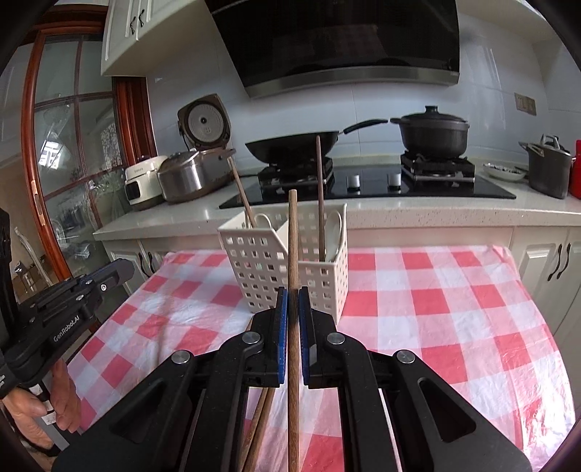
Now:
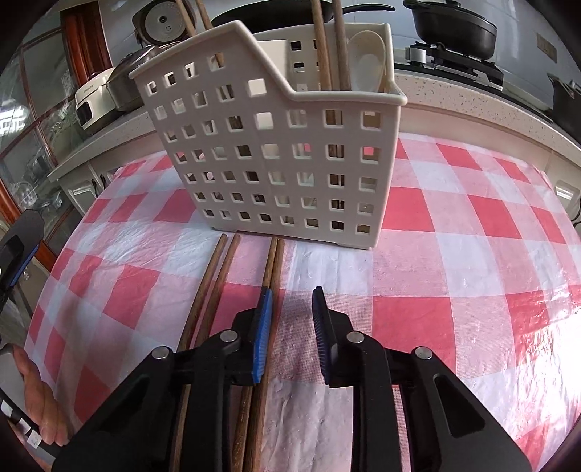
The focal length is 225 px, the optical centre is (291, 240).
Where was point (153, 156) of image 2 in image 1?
[200, 252]
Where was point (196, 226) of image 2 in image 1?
[242, 310]
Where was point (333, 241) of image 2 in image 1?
hidden
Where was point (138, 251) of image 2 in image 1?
[201, 319]
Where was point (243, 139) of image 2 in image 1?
[274, 274]
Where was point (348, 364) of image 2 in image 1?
on the gripper
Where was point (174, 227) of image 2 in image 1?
[226, 308]
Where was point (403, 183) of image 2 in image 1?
[366, 288]
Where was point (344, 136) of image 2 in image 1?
[315, 277]
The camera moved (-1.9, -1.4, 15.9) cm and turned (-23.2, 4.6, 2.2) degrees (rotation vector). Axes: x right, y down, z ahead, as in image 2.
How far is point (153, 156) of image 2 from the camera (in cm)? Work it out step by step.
Match in image 1: (200, 252)
Lens distortion: too large to triangulate
Estimated depth ≈ 36.8 cm
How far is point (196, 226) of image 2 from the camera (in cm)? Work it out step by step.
Match in image 1: (242, 310)
Lens distortion: too large to triangulate
Estimated depth ≈ 20.3 cm
